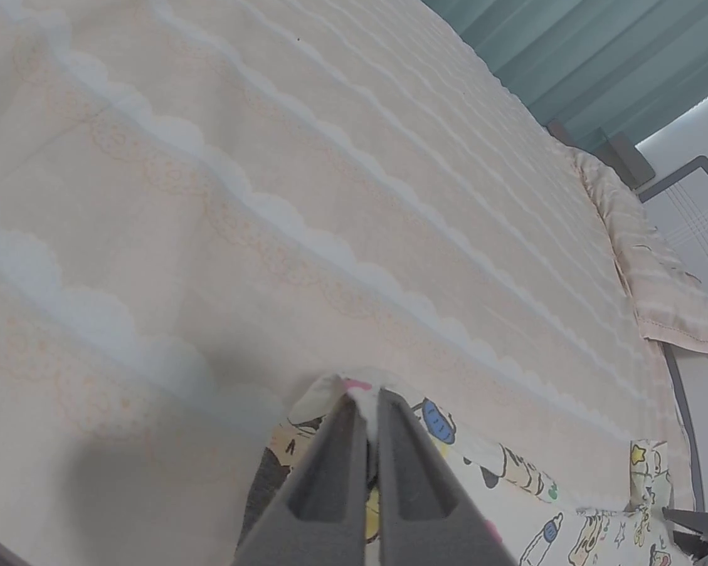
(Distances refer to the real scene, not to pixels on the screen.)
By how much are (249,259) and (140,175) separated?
5.3cm

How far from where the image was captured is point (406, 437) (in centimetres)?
7.6

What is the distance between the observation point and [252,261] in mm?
122

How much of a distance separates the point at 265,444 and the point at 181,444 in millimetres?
26

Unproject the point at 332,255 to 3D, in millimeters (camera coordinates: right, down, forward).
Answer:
(-10, -12, 147)

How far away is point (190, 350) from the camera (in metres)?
0.097

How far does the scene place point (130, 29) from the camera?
11.7 centimetres

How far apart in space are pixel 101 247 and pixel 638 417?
55.8 cm

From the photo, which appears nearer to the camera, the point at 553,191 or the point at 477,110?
the point at 477,110

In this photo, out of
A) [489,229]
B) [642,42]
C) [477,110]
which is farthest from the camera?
[642,42]

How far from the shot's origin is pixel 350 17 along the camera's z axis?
0.294 m

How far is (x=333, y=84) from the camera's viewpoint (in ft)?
0.683

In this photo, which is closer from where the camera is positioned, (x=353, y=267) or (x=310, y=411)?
(x=310, y=411)

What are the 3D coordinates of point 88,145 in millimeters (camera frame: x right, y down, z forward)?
(-100, -46, 93)

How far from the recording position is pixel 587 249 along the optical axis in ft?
1.605

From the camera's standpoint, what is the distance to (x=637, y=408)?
345 millimetres

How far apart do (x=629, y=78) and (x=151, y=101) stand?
162.0 cm

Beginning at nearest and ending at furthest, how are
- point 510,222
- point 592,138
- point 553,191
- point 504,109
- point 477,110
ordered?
point 510,222
point 477,110
point 553,191
point 504,109
point 592,138

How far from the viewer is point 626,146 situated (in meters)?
1.058

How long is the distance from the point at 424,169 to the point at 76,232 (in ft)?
0.719

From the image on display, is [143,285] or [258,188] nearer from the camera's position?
[143,285]

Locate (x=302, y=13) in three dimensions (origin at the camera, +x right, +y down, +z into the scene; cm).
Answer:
(-5.1, -24.2, 23.2)

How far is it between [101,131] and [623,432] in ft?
1.619
